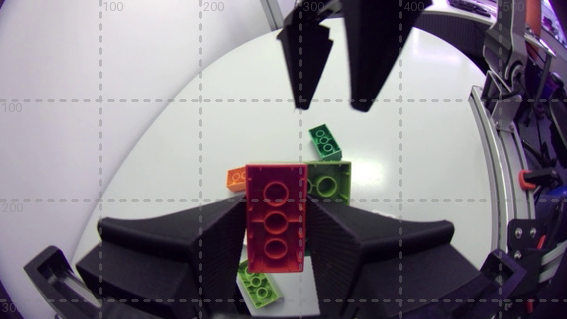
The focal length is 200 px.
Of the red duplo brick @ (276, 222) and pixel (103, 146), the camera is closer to the red duplo brick @ (276, 222).
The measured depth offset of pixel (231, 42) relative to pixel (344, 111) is 19 inches.
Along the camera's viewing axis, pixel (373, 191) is 10 inches out.
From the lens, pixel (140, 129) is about 22 inches away.
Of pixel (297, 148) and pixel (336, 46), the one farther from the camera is pixel (336, 46).
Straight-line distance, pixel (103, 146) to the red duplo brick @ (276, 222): 25 inches.
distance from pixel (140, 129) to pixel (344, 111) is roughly 25 inches
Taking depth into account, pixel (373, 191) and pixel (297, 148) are 6 inches apart.
